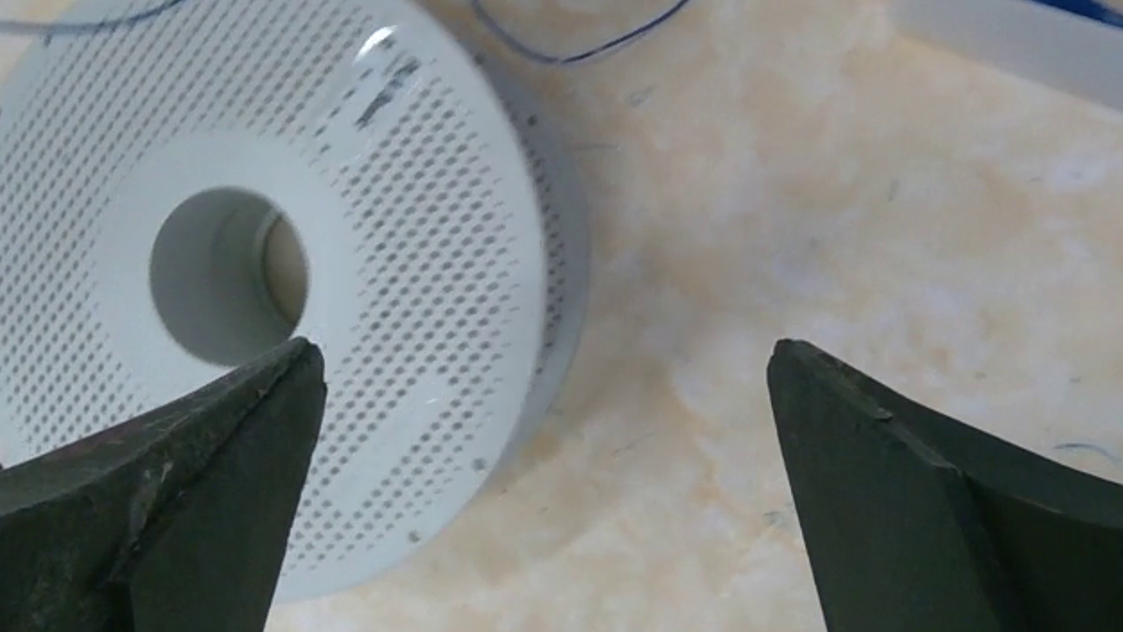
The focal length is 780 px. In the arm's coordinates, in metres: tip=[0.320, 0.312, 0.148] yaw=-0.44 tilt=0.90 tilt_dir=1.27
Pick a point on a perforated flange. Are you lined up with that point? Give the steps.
Perforated flange: pixel (293, 105)
Where the gripper would land if it went straight down: (621, 311)
Error right in the image ≈ -0.089 m
Error up in the image ≈ 0.063 m
Image right, in the arm's axes = (cos(yaw), sin(yaw)) = (cos(-0.44), sin(-0.44)) = (0.905, -0.426)
Image up, in the arm's axes = (-sin(yaw), cos(yaw)) = (0.426, 0.905)
Move = error right · image right + error up · image up = -0.089 · (0.905, -0.426) + 0.063 · (0.426, 0.905) = (-0.054, 0.095) m
Target = tip + move = (0.320, 0.312) + (-0.054, 0.095) = (0.266, 0.407) m
Length of the move = √((-0.054)² + 0.095²) = 0.109 m
Lined up (within 0.02 m)? 0.109 ≥ 0.02, so no
